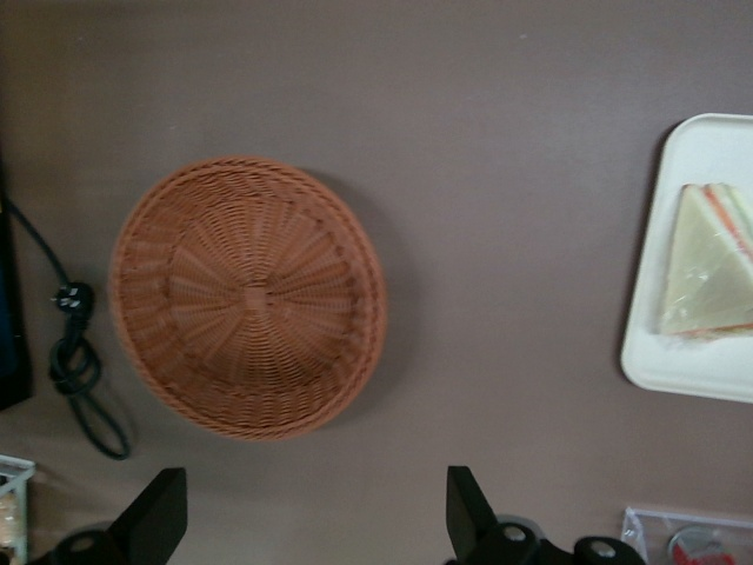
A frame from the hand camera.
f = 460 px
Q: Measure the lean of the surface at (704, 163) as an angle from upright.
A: 89°.
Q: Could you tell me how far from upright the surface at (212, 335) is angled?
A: 85°.
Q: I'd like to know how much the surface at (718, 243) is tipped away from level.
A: 5°.
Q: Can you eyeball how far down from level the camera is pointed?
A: 78°.
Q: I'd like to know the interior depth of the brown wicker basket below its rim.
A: 45 mm.
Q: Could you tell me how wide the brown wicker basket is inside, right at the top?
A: 268 mm.
